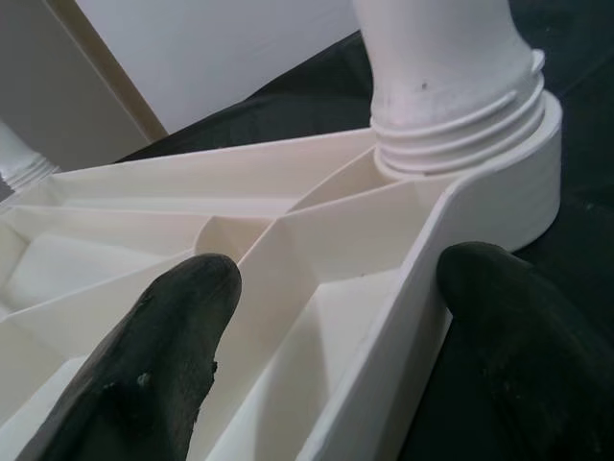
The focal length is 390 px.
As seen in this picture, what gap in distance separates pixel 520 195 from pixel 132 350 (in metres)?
0.106

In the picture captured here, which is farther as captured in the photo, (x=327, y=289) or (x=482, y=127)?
(x=327, y=289)

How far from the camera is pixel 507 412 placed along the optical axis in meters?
0.072

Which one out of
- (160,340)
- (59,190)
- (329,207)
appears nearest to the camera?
(160,340)

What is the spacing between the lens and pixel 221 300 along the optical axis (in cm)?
9.0

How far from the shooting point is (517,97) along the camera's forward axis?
104mm

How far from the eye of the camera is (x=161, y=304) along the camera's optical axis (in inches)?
2.79

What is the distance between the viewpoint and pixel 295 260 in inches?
5.73

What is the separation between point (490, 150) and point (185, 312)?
0.293 feet

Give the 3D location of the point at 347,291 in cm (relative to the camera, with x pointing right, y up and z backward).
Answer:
(1.5, -2.5, -14.5)

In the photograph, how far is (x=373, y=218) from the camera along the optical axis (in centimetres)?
12.5

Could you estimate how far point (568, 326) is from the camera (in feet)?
0.208

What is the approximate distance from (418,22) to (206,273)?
0.083 m

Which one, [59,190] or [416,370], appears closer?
[416,370]

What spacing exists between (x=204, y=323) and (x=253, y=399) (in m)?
0.060

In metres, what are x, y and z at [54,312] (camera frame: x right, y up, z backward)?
(-0.111, -0.039, -0.168)

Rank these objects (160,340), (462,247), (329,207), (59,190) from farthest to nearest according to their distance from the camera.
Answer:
1. (59,190)
2. (329,207)
3. (462,247)
4. (160,340)

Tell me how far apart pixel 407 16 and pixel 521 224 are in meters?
0.069

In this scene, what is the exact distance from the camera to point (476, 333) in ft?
0.267

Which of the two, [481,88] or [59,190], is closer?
[481,88]

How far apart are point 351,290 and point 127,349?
95 mm

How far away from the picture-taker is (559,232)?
12.6 cm

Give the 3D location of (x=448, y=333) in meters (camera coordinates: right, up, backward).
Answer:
(0.042, -0.032, -0.114)
